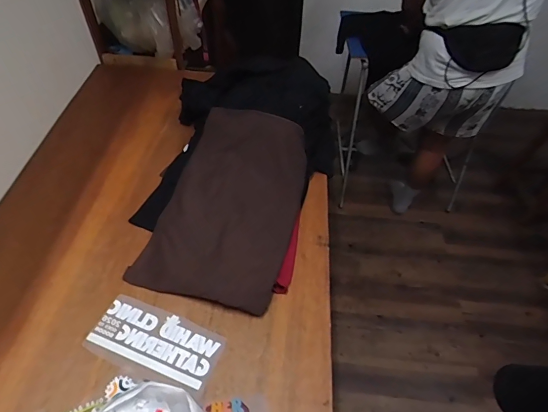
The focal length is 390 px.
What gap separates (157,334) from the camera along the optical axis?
855 mm

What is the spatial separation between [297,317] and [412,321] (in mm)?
1075

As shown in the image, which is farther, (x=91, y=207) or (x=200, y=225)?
(x=91, y=207)

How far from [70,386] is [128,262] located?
291mm

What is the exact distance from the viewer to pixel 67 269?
947 millimetres

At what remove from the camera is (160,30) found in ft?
4.643

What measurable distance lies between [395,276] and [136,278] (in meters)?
1.380

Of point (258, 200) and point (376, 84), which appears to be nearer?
point (258, 200)

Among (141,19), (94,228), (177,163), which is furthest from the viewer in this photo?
(141,19)

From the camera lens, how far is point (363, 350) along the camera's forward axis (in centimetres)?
165.5

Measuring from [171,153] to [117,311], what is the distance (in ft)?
1.681

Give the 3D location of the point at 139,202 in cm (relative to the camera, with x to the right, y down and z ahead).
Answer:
(-37.1, -0.9, 107.5)

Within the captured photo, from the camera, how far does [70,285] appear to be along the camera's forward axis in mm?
918

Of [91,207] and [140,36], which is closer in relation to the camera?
[91,207]

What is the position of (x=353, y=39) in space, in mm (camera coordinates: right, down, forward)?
(364, -763, 1788)

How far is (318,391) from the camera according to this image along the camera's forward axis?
782 millimetres

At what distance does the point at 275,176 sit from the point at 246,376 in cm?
48.4

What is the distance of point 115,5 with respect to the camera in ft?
4.901

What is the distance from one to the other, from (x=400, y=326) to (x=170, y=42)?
1522 mm

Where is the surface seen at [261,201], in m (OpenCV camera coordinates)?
(-0.031, -0.012, 0.991)

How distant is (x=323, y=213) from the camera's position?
1081mm

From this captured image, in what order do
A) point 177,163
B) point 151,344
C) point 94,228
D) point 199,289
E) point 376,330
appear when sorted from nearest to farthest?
point 151,344 → point 199,289 → point 94,228 → point 177,163 → point 376,330

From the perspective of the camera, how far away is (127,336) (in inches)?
33.31
